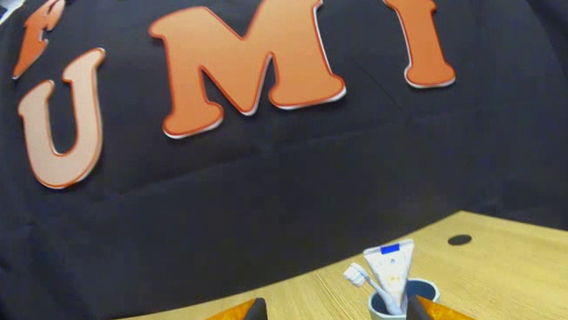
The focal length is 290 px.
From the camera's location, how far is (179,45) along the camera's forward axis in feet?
1.503

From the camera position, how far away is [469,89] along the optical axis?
1.768ft

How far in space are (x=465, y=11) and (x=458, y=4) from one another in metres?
0.027

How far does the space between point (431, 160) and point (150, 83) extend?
58.9cm

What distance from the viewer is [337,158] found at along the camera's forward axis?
523mm

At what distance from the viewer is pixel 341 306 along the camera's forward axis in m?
0.417

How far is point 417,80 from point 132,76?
55.5cm

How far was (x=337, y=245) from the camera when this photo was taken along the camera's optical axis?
53.0cm

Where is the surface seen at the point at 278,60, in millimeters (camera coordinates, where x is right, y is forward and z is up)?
(-17, 486, 206)

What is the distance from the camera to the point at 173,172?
47.8 cm

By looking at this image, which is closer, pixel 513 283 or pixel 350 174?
pixel 513 283

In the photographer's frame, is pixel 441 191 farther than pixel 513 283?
Yes

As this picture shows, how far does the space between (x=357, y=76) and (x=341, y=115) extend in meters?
0.094

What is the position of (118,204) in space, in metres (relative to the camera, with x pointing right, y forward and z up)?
(-0.322, 0.467, -0.083)

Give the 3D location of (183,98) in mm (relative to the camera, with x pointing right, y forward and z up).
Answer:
(-179, 466, 125)

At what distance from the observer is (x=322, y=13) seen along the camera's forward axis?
1.609 ft

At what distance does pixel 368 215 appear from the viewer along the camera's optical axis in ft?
1.758

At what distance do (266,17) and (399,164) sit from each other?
42.9 centimetres

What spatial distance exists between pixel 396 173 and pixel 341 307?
1.049ft

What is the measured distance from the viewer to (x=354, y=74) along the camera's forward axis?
1.669 ft

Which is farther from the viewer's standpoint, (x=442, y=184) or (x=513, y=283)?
(x=442, y=184)
